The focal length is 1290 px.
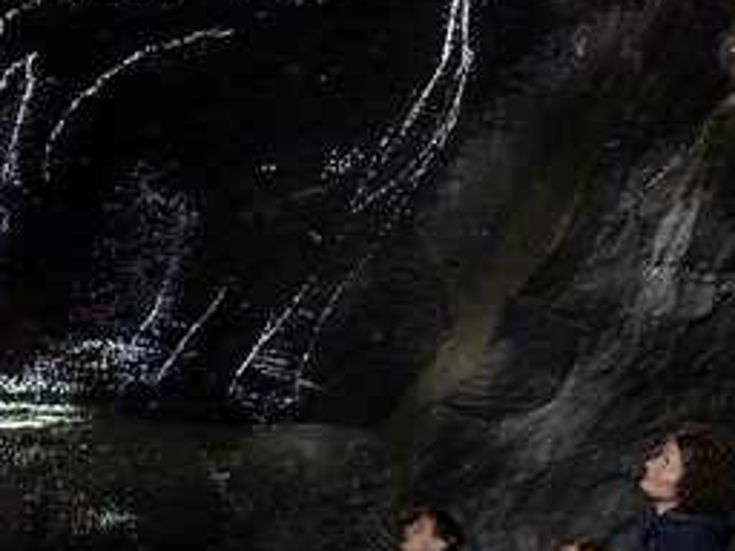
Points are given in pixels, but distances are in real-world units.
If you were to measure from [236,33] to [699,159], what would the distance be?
207cm

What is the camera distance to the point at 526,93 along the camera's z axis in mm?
4745

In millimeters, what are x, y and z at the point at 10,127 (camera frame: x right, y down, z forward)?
(-1111, -462, 4177)

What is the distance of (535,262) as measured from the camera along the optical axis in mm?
5310

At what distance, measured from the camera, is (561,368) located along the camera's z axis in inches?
223

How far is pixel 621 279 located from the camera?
5.50 m

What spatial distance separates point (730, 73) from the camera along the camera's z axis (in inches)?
193

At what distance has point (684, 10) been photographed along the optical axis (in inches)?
184

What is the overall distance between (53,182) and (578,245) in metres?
2.13

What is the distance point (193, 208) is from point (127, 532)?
137cm

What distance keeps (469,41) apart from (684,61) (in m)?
0.91

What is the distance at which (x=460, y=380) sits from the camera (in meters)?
5.61

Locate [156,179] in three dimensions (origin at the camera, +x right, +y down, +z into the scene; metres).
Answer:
(-0.71, -0.33, 4.48)

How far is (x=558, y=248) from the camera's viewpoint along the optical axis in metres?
5.26

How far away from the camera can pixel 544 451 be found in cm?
601

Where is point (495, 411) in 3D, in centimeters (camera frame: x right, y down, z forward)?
(58, 61, 574)

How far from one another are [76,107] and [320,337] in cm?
153
